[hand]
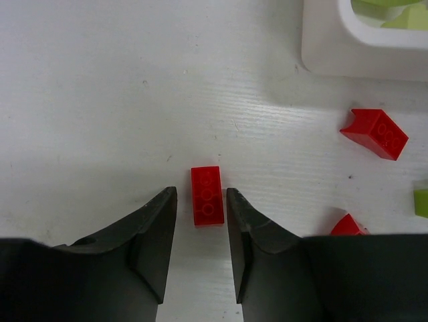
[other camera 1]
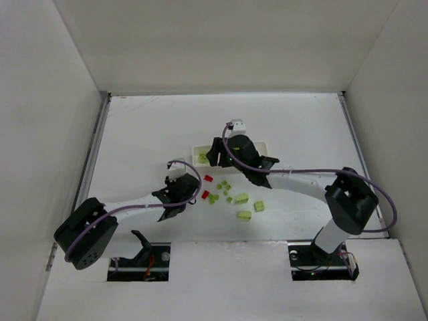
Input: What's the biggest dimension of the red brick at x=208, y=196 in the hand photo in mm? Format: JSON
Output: {"value_mm": 32}
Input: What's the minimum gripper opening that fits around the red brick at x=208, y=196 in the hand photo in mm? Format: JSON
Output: {"value_mm": 16}
